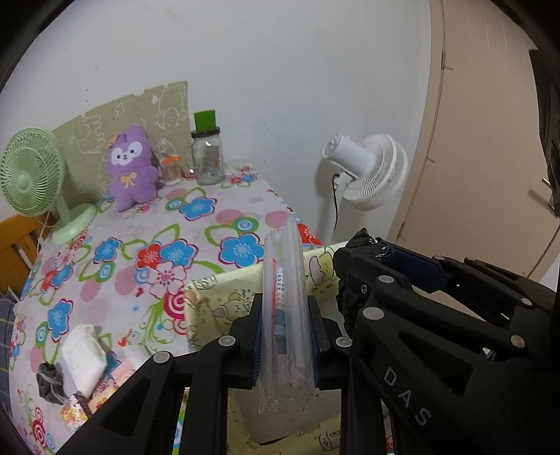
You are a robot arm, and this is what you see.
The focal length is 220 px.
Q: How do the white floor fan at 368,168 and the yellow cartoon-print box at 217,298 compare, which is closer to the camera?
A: yellow cartoon-print box
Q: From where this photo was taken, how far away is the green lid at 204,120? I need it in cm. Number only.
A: 41
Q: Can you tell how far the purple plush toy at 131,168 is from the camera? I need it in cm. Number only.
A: 40
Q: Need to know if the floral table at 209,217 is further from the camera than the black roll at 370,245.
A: yes
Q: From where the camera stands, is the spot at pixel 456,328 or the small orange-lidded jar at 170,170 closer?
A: spot at pixel 456,328
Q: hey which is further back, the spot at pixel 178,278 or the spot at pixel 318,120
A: spot at pixel 318,120
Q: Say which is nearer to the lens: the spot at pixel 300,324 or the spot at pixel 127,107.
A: spot at pixel 300,324
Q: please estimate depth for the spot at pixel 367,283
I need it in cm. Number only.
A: 10
